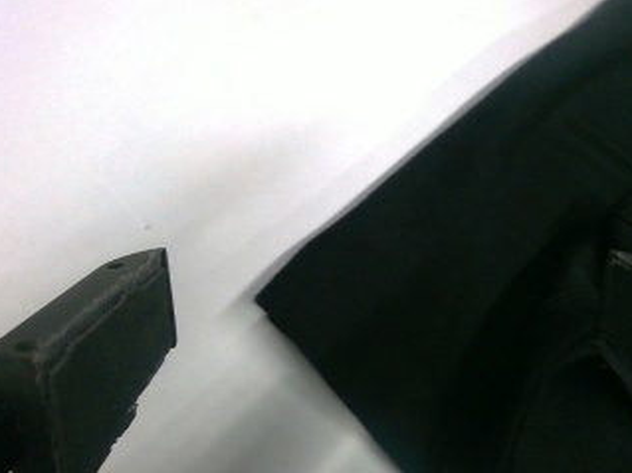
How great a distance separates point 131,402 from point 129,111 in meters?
0.126

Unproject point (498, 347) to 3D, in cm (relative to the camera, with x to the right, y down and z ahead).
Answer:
(6.3, 3.8, 14.5)

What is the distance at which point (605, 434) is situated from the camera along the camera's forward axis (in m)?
0.141

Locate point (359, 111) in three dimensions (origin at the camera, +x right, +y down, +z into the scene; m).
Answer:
(0.019, -0.055, 0.188)

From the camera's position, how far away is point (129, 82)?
0.573 ft

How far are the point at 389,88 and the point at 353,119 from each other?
28 millimetres

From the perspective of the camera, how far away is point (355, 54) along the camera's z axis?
203mm

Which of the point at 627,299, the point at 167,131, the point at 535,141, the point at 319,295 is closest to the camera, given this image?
the point at 627,299

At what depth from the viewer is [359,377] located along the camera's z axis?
0.136 meters

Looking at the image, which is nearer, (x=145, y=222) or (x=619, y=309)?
(x=619, y=309)

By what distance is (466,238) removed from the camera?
0.543 ft

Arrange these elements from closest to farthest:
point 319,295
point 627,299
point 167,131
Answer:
point 627,299
point 319,295
point 167,131

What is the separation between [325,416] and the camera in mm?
132

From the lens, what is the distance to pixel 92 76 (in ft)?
0.568

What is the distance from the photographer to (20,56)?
0.172m

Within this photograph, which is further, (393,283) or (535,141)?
(535,141)

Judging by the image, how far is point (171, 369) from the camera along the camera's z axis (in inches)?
5.17

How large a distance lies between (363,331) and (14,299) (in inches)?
4.22

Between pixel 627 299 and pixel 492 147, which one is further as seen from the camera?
pixel 492 147

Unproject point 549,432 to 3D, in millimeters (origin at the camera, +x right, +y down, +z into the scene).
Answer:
(79, 66, 139)

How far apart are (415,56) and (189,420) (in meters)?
0.187

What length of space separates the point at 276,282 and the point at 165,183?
5.5cm

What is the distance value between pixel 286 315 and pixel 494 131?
0.420 ft
